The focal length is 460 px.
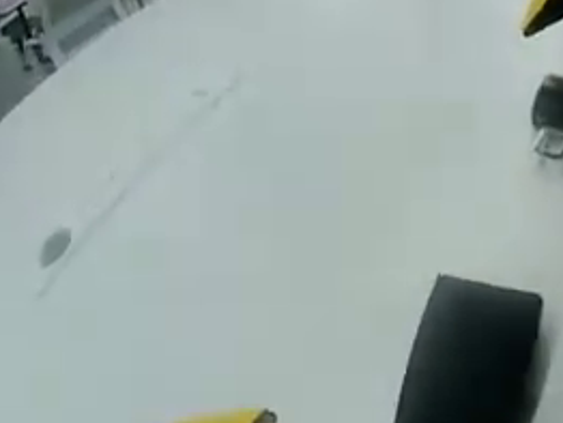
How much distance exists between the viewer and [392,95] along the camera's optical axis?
0.38 m

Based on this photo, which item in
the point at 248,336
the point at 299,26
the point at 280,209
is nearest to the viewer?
the point at 248,336

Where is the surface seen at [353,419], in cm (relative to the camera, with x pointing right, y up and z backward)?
(2.8, -9.8, -19.8)

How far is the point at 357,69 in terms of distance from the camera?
1.395 feet

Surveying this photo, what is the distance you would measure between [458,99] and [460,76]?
0.04 meters

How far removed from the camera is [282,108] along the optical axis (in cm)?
41.4

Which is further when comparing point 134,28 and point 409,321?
point 134,28

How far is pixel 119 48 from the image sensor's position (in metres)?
0.78

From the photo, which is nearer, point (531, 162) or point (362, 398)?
point (362, 398)

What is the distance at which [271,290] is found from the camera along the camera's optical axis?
0.887ft

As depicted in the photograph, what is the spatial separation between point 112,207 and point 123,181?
34mm

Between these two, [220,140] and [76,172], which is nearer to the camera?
[220,140]

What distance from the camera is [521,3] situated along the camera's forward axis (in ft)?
1.47

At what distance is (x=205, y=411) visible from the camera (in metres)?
0.23

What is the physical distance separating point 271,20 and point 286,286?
0.46 m

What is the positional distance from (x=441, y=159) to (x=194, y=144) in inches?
9.07

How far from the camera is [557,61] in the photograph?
1.124ft

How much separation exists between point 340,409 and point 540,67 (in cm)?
33.1

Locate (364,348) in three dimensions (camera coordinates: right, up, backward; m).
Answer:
(0.039, -0.070, -0.222)

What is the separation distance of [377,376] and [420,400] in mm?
42

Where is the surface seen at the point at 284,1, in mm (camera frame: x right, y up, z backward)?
(-15, 322, -662)

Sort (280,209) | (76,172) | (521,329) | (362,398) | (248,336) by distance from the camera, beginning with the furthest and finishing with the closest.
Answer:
(76,172), (280,209), (248,336), (362,398), (521,329)

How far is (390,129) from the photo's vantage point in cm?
34.0
